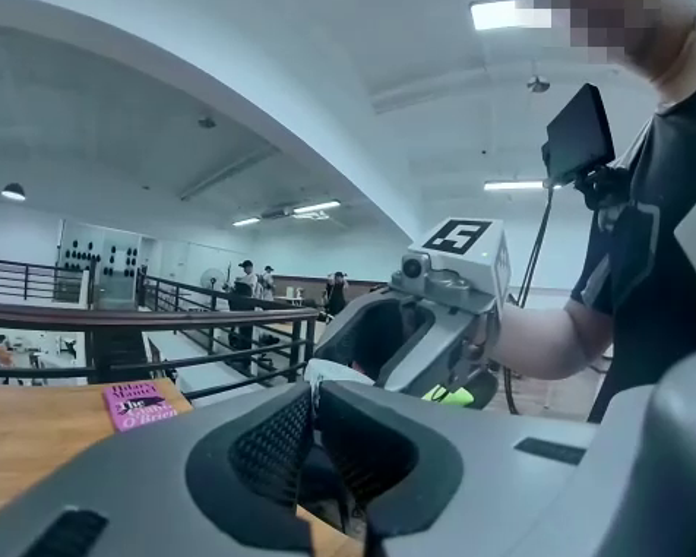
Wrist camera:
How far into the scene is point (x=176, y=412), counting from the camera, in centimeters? ~44.7 cm
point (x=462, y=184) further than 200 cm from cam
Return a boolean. true
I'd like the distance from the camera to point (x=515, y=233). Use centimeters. ~432.3 cm
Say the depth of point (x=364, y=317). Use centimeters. ~19.9 cm
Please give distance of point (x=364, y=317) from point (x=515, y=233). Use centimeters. ~560.1 cm
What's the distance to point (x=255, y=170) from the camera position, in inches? ~158.6 in
